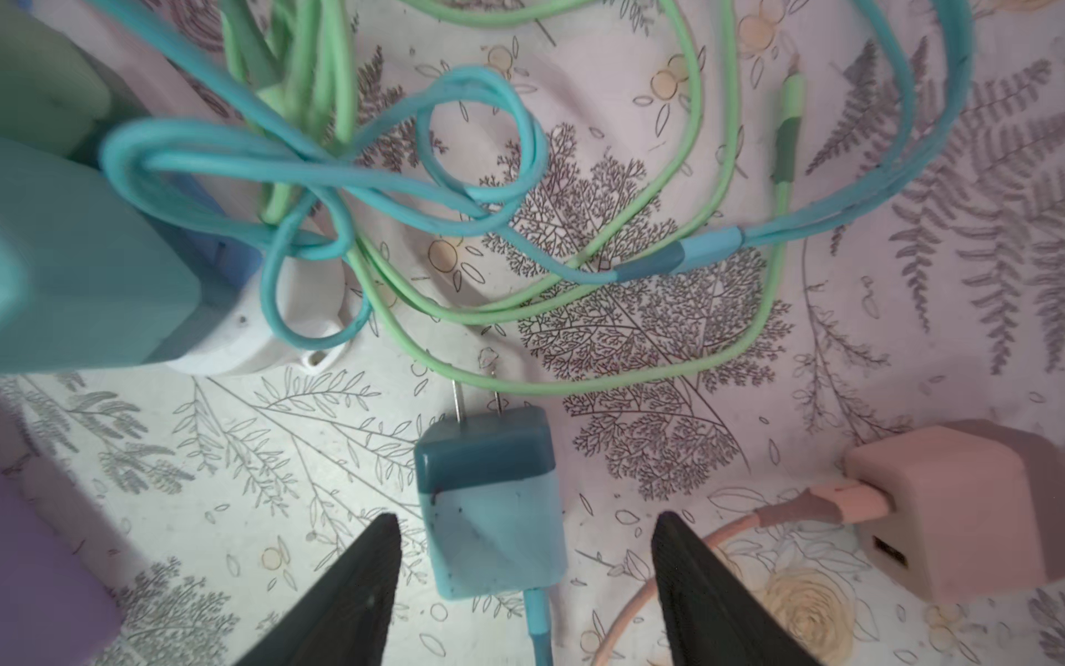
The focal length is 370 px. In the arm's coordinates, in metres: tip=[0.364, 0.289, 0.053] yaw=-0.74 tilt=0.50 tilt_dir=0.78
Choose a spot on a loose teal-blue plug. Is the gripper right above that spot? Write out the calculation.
Loose teal-blue plug: at (492, 501)
Going straight down, the gripper lands at: (527, 516)
Offset right in the picture ≈ -0.010 m
Offset up in the picture ≈ 0.004 m
Picture right, in the arm's axes = (cos(yaw), sin(yaw)) = (cos(-0.74), sin(-0.74)) = (0.738, -0.674)
Picture up, in the arm's axes = (-sin(yaw), cos(yaw)) = (0.674, 0.738)
Move = offset right × picture right + offset up × picture up = -0.010 × (0.738, -0.674) + 0.004 × (0.674, 0.738) = (-0.005, 0.010) m
Target = tip + move = (0.364, 0.289) + (-0.005, 0.010) = (0.359, 0.299) m
Distance to move = √((-0.005)² + 0.010²) = 0.011 m
Lined up (within 0.02 m)? 0.011 < 0.02, so yes
